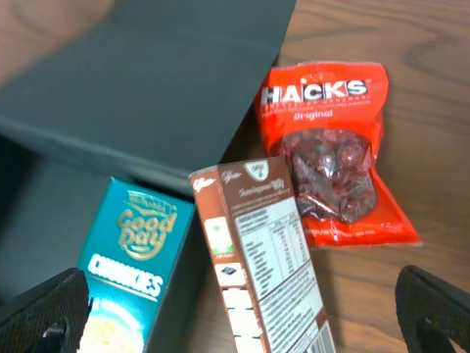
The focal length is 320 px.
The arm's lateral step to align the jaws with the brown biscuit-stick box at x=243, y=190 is 3 mm to the right.
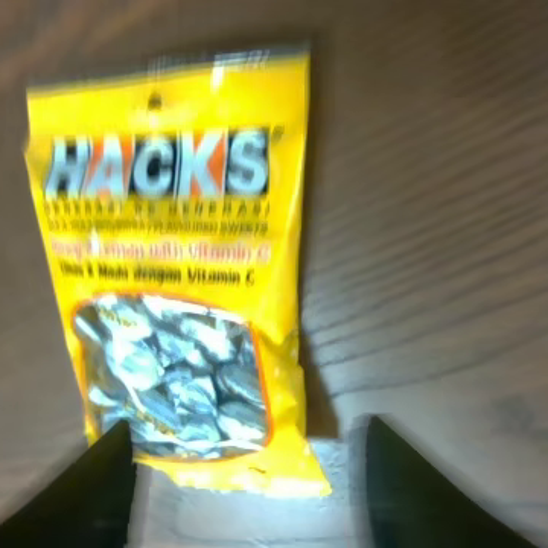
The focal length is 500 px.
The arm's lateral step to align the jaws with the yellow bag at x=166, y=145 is 27 mm to the left.
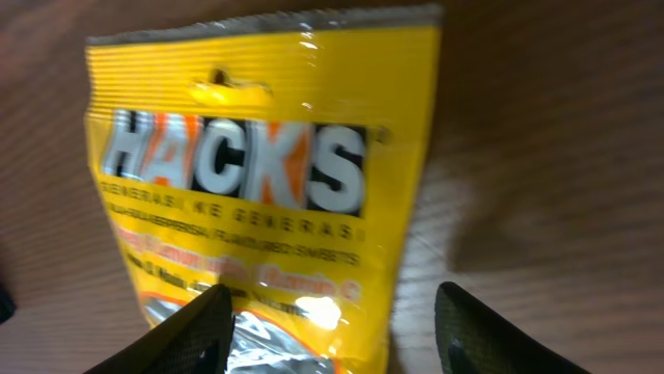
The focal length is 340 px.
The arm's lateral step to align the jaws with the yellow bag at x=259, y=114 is 18 mm to the left.
